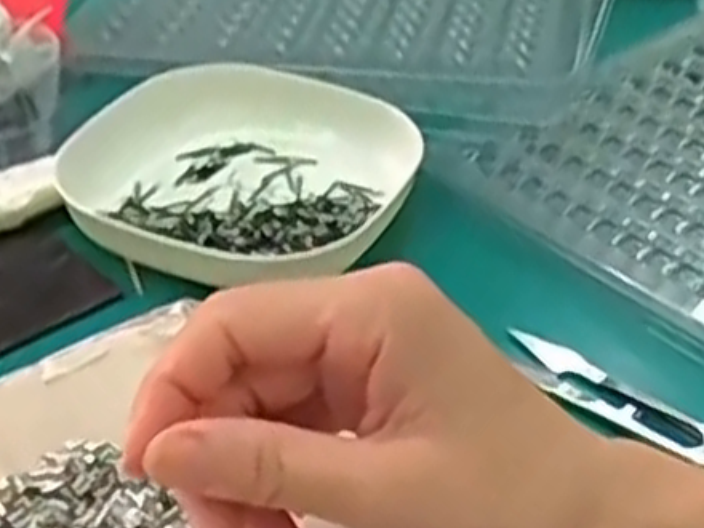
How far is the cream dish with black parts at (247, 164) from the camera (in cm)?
50.0
